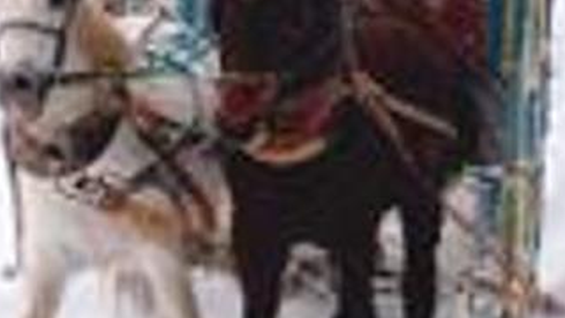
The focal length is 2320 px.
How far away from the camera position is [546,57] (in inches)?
403

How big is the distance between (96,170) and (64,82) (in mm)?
379

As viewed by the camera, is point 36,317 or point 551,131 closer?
point 36,317

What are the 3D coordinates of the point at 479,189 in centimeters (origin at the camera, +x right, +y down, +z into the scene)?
(81, 13, 961)

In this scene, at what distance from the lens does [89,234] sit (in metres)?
7.93

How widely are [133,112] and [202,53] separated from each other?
1.51 meters

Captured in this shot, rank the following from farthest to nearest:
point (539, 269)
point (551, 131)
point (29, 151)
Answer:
point (551, 131)
point (539, 269)
point (29, 151)

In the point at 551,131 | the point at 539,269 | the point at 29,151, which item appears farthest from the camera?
the point at 551,131

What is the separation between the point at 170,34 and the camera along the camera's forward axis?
9.71 meters

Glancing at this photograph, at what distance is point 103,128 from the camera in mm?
7786

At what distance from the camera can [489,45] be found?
9362mm

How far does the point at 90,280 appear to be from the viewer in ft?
34.0

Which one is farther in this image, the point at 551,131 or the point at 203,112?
the point at 551,131

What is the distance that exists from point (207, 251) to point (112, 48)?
3.27 feet

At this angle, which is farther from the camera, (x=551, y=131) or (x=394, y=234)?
(x=551, y=131)

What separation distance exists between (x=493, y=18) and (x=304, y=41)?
1.85 metres

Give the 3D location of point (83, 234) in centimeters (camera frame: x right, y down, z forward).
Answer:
(-68, 26, 793)

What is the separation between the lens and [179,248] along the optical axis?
8.19 m

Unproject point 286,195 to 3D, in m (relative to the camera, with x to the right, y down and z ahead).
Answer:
(0.01, 0.12, 7.88)

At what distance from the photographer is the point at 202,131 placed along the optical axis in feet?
27.5

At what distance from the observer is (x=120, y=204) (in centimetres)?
784

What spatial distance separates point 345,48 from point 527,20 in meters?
1.73

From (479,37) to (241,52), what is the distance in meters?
2.11
